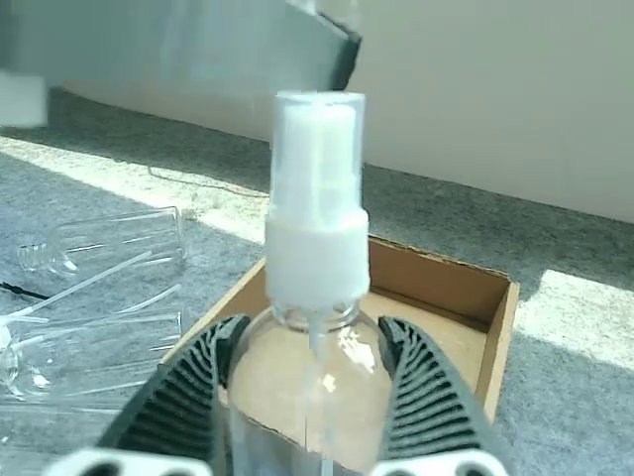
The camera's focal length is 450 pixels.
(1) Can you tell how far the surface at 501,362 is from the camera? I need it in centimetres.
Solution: 22.9
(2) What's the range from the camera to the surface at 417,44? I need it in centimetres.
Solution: 41.4
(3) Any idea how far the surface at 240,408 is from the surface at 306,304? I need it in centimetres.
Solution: 2.8
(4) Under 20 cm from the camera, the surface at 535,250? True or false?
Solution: False
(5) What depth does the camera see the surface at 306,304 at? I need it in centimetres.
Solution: 9.6
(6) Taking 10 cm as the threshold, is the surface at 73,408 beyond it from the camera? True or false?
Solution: True
